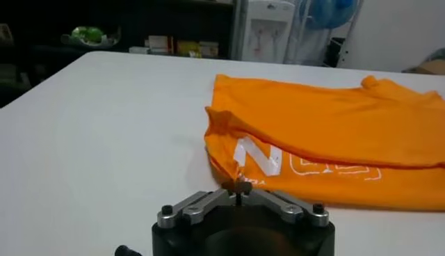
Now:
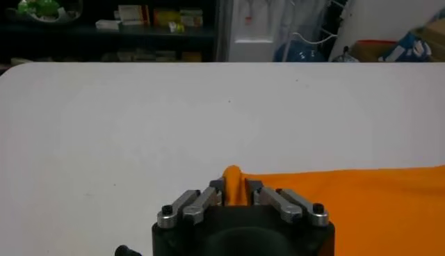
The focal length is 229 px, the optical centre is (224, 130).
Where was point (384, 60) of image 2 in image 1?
hidden
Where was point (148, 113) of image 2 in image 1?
[174, 78]
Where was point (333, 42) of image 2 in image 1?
hidden
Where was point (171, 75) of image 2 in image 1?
[190, 63]
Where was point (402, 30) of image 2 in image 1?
[398, 69]
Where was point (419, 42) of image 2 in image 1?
hidden
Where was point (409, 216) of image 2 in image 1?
[328, 127]
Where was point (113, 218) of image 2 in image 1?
[153, 113]
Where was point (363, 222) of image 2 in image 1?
[299, 127]
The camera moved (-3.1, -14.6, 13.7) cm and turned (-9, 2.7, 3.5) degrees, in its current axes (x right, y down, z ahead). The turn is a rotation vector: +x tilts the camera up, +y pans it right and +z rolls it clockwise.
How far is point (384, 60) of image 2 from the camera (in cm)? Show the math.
In image 1: hidden, so can't triangulate
Depth ≈ 183.2 cm
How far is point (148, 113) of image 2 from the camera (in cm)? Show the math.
In image 1: (174, 78)
Lens distortion: small
With the camera's turn undone = (174, 78) rotated by (9, -2.7, -3.5) degrees = (155, 41)
Disparity in y = 41 - 113 = -72 px
Pixels from centre = 41 - 130 = -89 px
Depth = (focal length · move down - pixels from centre · move ahead) / disparity = (229 · (-14.6) - (-89) · 13.7) / (-72) = (-3343.4 - (-1219.3)) / (-72) = -2124.1 / (-72) = 29.5 cm
